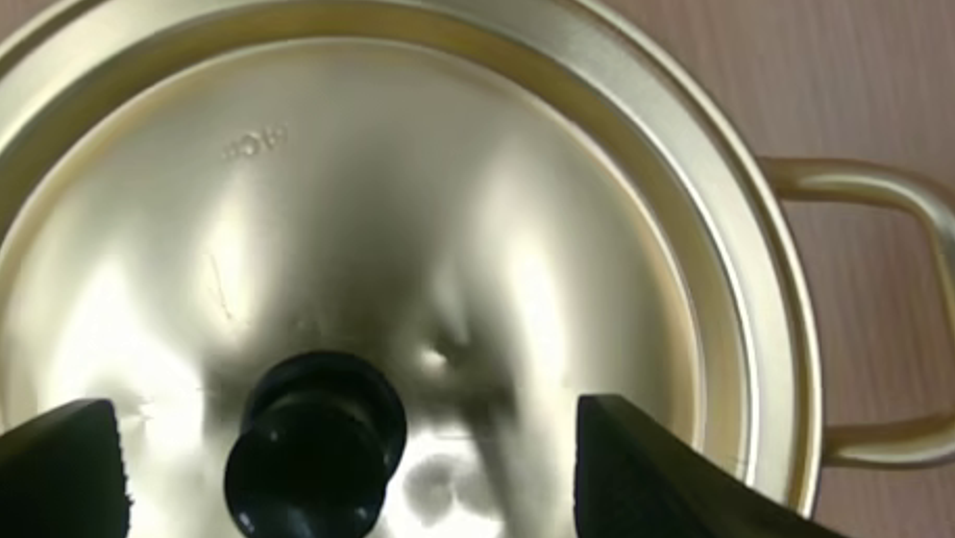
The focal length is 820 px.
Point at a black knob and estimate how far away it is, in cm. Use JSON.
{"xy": [311, 461], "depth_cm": 11.5}
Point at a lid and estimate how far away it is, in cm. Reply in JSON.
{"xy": [372, 147], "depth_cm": 14.8}
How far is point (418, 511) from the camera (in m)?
0.151
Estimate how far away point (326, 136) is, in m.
0.148
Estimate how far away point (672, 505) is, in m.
0.081
